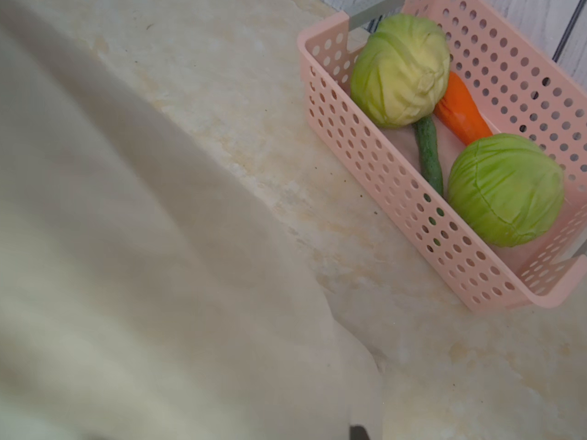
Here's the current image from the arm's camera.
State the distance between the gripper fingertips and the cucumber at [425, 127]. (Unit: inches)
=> Roughly 11.8 inches.
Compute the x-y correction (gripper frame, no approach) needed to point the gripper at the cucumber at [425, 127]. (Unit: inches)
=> It's 3.6 inches right and 2.3 inches up.
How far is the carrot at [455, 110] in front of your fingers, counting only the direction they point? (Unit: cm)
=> Looks like 30.3 centimeters.
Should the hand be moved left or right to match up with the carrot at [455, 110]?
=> Pretty sure it's right.
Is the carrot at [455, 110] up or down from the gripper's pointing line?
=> Shift up.
